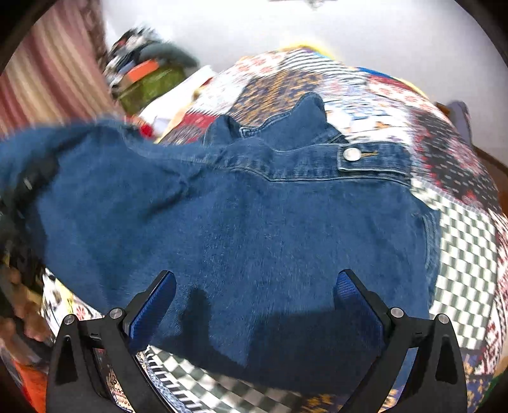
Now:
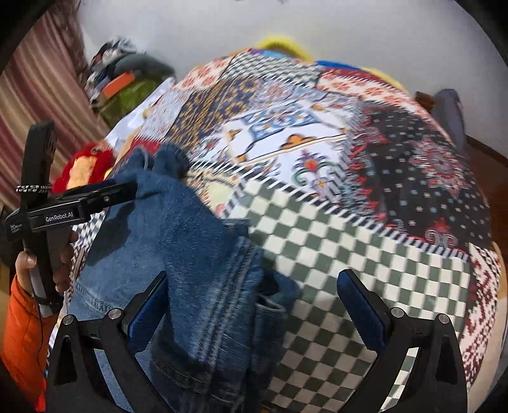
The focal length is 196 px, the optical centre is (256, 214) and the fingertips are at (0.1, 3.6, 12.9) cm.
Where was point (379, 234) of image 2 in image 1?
[439, 194]
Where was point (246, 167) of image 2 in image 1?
[355, 136]
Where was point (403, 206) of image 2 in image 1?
[448, 179]
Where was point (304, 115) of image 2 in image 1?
[377, 108]
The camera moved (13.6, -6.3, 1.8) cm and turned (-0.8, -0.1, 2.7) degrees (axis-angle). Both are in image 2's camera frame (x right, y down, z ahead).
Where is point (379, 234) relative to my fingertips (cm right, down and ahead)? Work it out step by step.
Same point in image 1: (439, 194)
Lens distortion: too large to triangulate
Depth ~ 16.3 cm
Right of the camera ~ 12.1 cm
Down from the camera ~ 2.0 cm
Offset = (right, down, depth) - fingertips = (12.1, 2.0, 16.3) - (0.1, 3.6, 12.9) = (12.0, -1.6, 3.4) cm
Would closing now pinch that exact spot? no
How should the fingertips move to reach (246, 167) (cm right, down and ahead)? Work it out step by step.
Same point in image 1: (355, 136)
Lens distortion: too large to triangulate
Depth ~ 20.3 cm
Right of the camera = (x - centre x) * depth / focal length = (246 - 256) * 20.3 / 196 = -1.0 cm
Down from the camera = (y - centre y) * depth / focal length = (167 - 214) * 20.3 / 196 = -4.9 cm
Offset = (right, down, depth) - fingertips = (-1.0, -4.9, 20.3) - (0.1, 3.6, 12.9) = (-1.1, -8.5, 7.4) cm
Would closing now pinch that exact spot? no
